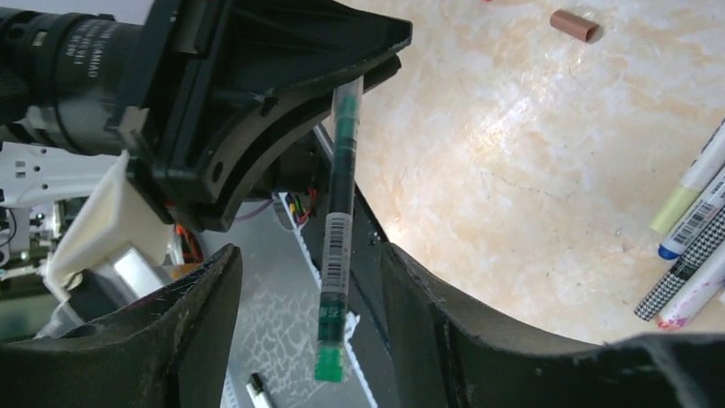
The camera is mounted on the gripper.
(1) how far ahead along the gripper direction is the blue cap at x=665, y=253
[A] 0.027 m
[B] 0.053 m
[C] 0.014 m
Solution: [B] 0.053 m
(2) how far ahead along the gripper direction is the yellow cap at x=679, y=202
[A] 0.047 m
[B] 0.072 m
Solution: [B] 0.072 m
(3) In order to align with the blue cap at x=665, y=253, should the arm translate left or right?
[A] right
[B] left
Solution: [A] right
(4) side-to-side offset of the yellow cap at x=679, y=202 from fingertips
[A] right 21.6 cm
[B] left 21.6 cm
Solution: [A] right 21.6 cm
